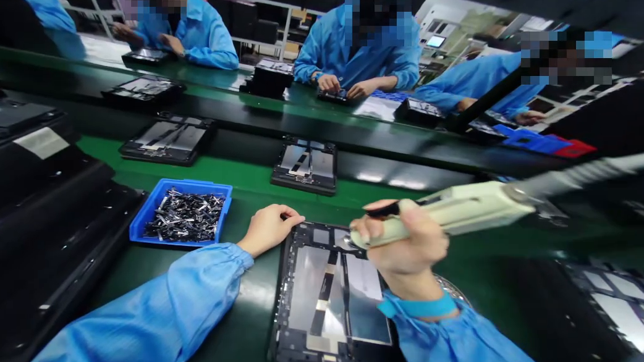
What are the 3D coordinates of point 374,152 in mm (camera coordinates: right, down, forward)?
(165, -124, 747)

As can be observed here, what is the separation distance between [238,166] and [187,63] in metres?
0.931

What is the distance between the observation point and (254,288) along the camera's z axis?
0.252 meters

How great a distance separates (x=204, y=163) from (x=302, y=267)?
37.4cm

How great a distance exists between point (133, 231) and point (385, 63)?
133.2 cm

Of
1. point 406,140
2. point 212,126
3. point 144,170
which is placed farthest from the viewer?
point 406,140

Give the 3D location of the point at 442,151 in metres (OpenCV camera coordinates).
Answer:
(0.503, -0.162, 1.043)

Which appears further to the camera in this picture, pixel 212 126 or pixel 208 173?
pixel 212 126

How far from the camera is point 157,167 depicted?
36.4cm

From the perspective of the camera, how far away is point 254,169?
1.567ft

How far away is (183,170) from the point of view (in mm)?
386

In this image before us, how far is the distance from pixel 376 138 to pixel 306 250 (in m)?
0.905

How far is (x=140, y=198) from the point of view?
22.9 centimetres

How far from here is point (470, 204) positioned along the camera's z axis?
164 millimetres

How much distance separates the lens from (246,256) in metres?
0.224

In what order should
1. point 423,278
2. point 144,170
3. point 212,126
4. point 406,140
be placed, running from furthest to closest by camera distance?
1. point 406,140
2. point 212,126
3. point 144,170
4. point 423,278

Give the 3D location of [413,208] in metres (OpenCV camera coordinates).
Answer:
(0.069, 0.029, 0.177)

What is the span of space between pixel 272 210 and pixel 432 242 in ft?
0.686

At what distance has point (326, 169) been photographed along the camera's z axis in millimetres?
518

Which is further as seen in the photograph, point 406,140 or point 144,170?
point 406,140

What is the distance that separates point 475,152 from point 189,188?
1.198m

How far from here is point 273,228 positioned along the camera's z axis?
278 millimetres
